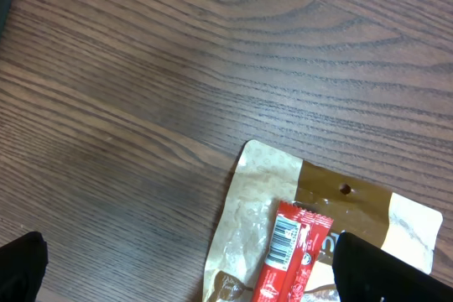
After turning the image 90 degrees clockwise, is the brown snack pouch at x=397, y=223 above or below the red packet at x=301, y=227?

below

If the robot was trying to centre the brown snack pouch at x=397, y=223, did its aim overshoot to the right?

no

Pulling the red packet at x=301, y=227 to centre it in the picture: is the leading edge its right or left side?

left

